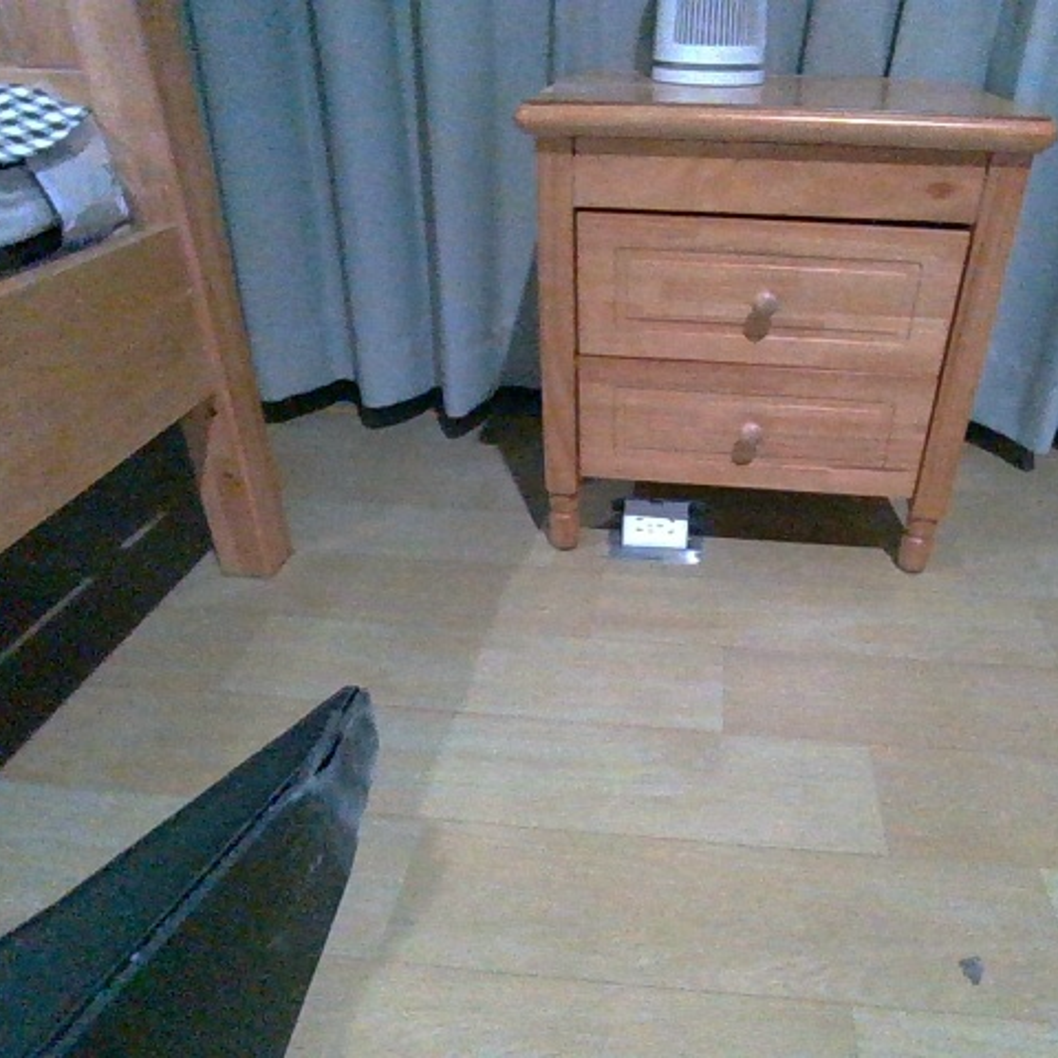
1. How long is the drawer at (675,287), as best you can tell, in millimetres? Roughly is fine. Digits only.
369
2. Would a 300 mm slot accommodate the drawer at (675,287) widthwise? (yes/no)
Yes
